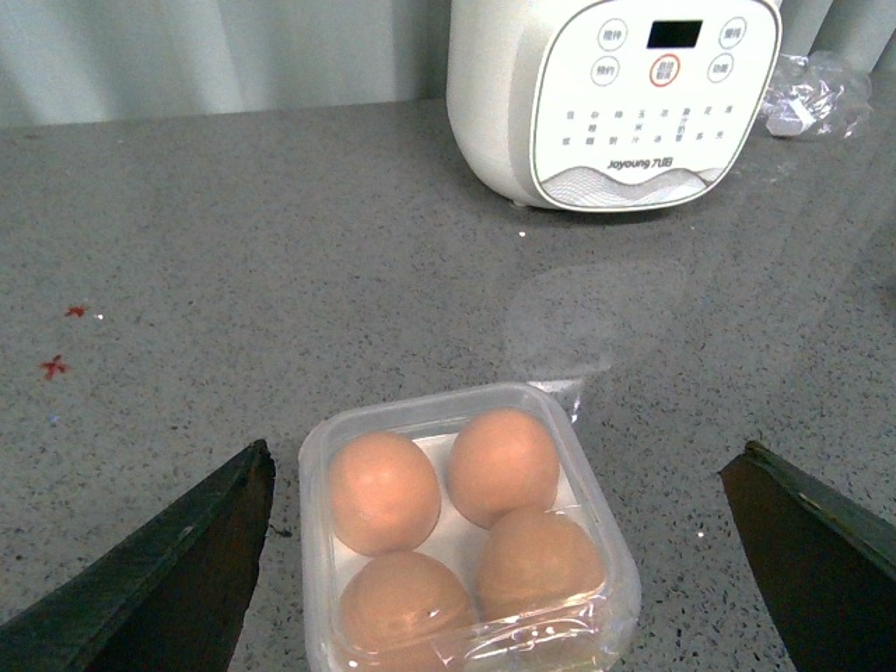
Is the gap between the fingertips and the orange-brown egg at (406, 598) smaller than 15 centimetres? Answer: yep
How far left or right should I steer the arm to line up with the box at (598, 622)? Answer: 3.3 centimetres right
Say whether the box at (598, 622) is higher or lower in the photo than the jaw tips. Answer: lower
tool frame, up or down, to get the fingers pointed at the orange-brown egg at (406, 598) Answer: down
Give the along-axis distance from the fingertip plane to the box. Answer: 1.7 centimetres
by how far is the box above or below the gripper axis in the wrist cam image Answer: 7.4 centimetres down
